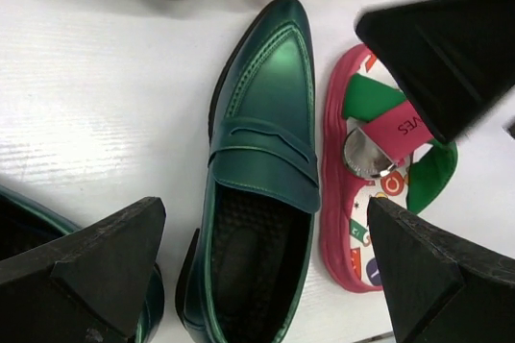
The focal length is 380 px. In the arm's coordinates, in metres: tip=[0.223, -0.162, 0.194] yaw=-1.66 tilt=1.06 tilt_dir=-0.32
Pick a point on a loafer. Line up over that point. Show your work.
Loafer: at (258, 167)
Going straight down, the gripper lands at: (206, 207)
Offset right in the image ≈ 0.034 m
Offset up in the image ≈ 0.027 m
Image right, in the arm's axes = (cos(yaw), sin(yaw)) = (cos(-1.66), sin(-1.66)) = (-0.089, -0.996)
Image up, in the arm's axes = (-sin(yaw), cos(yaw)) = (0.996, -0.089)
Move = offset right × image right + offset up × image up = 0.034 × (-0.089, -0.996) + 0.027 × (0.996, -0.089) = (0.024, -0.036) m
New position = tip + move = (0.223, -0.162) + (0.024, -0.036) = (0.247, -0.198) m
Length of the move = √(0.024² + (-0.036)²) = 0.043 m
Lined up already (within 0.02 m)? 0.043 ≥ 0.02, so no
